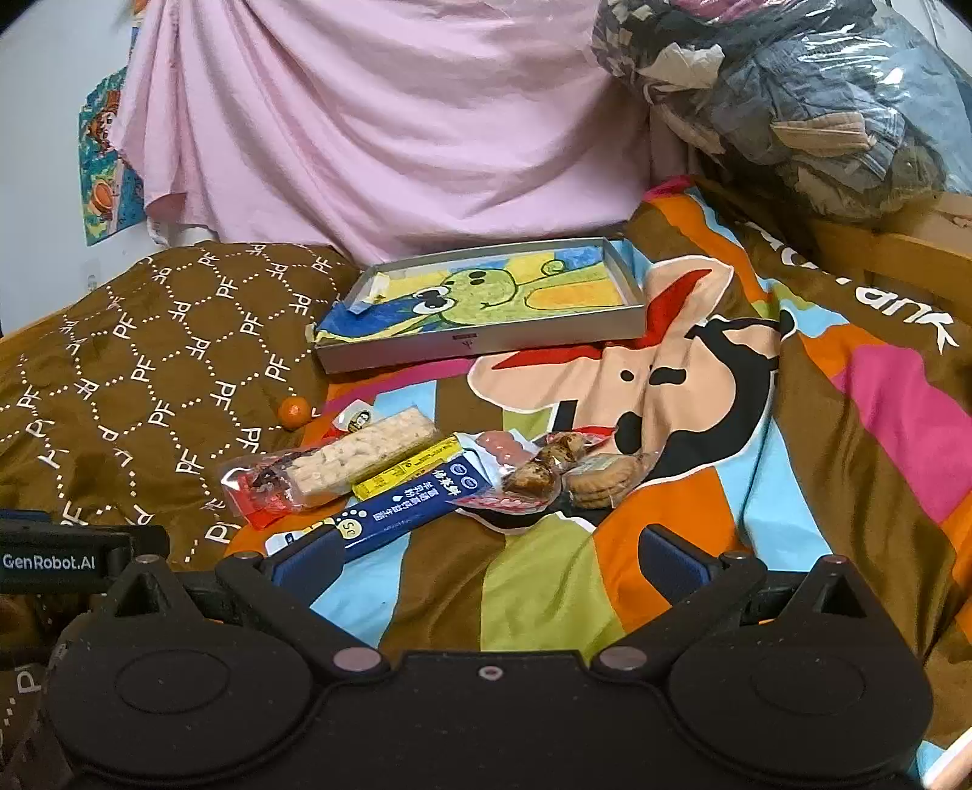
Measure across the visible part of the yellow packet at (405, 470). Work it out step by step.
True size ≈ 9.6 cm
Opposite edges: (355, 496), (459, 443)
Apparent size = sqrt((459 - 355)^2 + (496 - 443)^2) = 117 px
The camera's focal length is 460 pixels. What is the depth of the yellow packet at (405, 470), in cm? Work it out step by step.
Distance = focal length * true size / apparent size = 460 * 9.6 / 117 = 37.7 cm
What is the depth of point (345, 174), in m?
0.606
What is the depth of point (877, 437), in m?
0.209
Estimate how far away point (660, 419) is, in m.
0.332
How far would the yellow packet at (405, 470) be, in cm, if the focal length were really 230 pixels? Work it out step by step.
Distance = focal length * true size / apparent size = 230 * 9.6 / 117 = 18.9 cm
